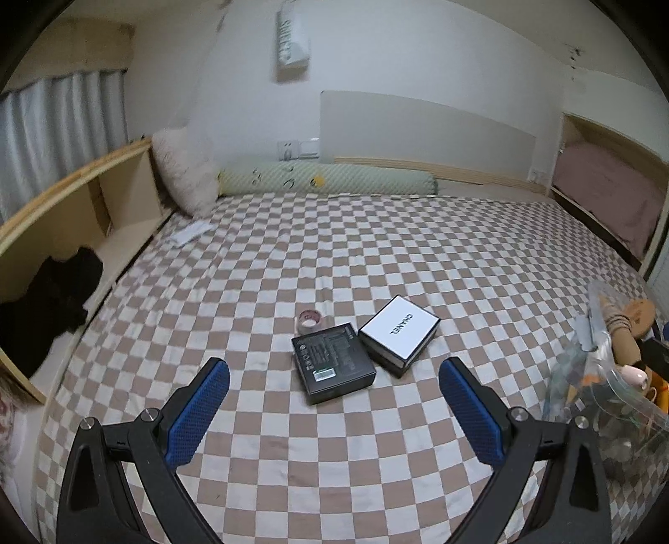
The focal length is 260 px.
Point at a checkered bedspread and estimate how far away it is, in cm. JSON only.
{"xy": [379, 463], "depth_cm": 27.5}
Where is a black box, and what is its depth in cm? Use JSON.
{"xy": [335, 365], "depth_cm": 35.6}
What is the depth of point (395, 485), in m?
0.248
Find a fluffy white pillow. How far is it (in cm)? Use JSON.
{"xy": [189, 176], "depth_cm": 67.6}
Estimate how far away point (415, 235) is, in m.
0.723
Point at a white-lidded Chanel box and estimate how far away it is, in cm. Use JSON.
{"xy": [396, 335], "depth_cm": 39.0}
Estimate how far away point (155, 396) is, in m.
0.310
